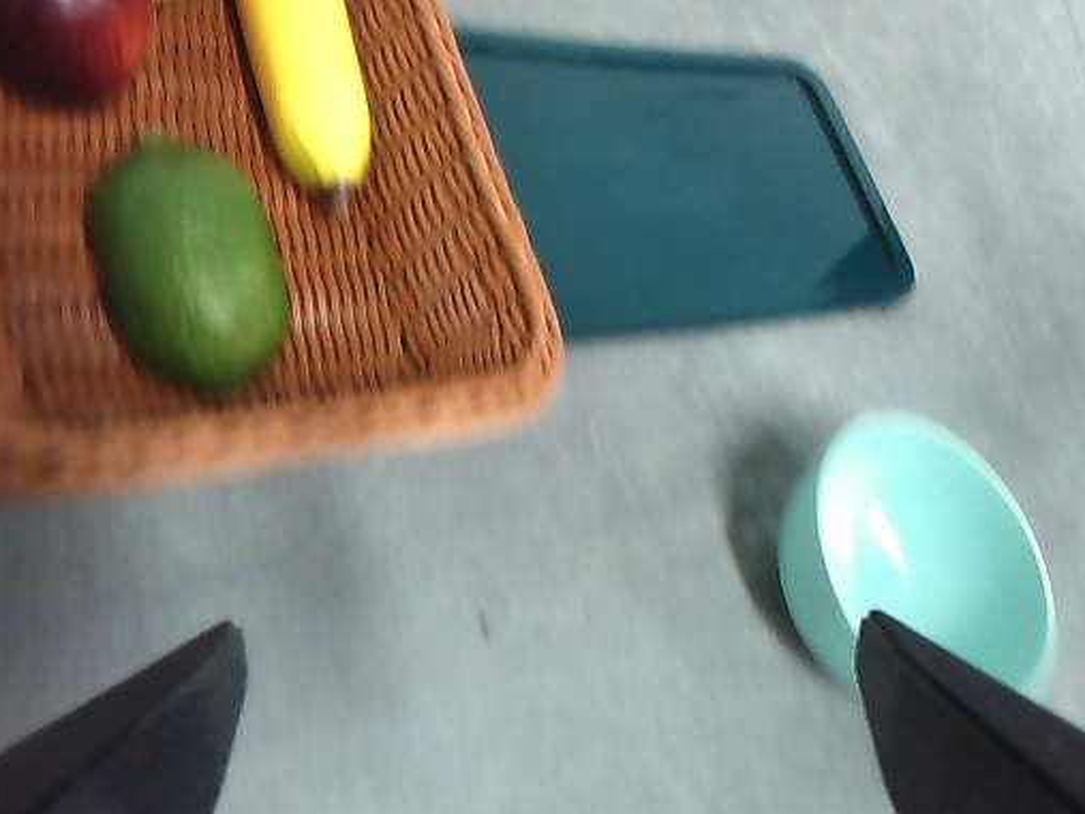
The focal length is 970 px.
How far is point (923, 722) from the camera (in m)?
0.103
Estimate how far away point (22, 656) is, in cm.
27.9
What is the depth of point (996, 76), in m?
0.695
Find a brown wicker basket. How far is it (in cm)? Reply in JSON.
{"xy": [433, 303], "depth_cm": 36.2}
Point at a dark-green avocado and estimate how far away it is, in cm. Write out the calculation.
Position in the image: (187, 264)
Edge pixels: (158, 136), (219, 397)
Span in the image = sqrt((219 - 158)^2 + (397 - 136)^2) = 268 px
True span: about 8.4 cm
Depth = focal length * true span / span in the image = 970 * 8.4 / 268 = 30.4 cm
